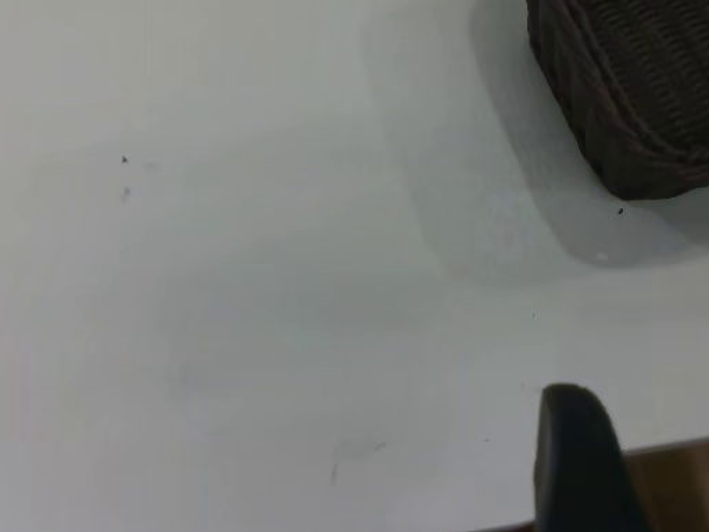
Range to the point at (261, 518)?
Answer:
15.9 inches
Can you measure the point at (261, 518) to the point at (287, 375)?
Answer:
2.7 inches
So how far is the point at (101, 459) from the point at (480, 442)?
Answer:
7.2 inches
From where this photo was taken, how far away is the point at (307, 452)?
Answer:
16.4 inches
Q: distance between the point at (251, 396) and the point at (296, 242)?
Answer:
3.5 inches
